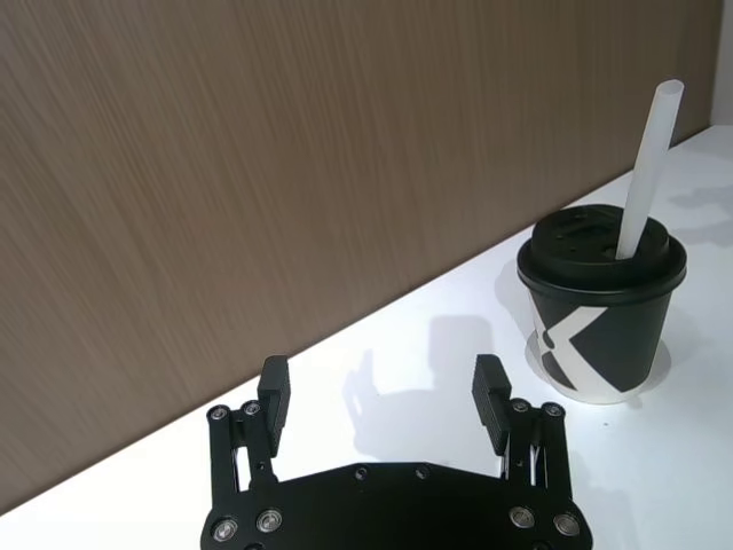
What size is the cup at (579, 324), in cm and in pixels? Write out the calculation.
True span ≈ 12.0 cm
Edges: (556, 387), (621, 210)
Apparent span = √((621 - 556)² + (387 - 210)²) = 189 px
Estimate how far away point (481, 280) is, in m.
0.452
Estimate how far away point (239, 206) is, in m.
0.343
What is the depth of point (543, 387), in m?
0.311
